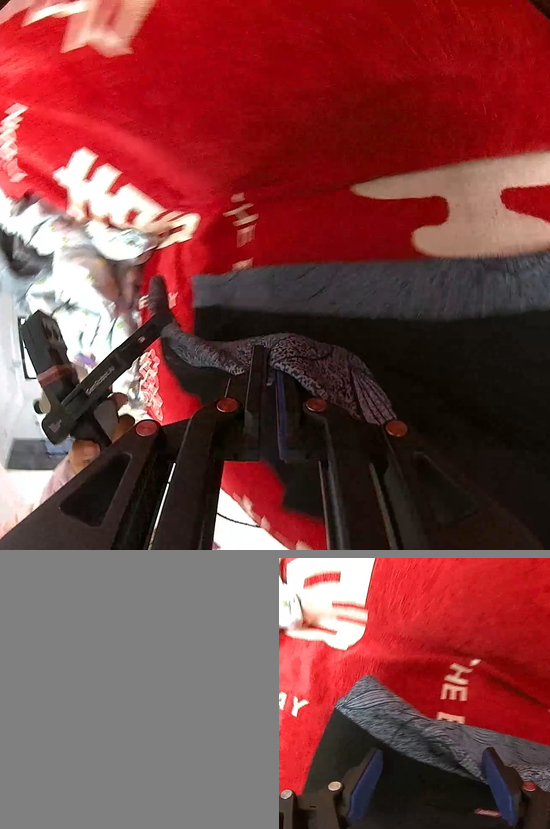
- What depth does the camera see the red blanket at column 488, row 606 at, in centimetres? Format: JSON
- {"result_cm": 15.5}
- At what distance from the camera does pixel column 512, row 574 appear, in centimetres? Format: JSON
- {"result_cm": 12.2}
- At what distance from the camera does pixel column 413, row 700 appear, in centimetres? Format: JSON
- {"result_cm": 21.0}
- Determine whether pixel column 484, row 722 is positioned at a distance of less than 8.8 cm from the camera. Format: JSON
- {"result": false}
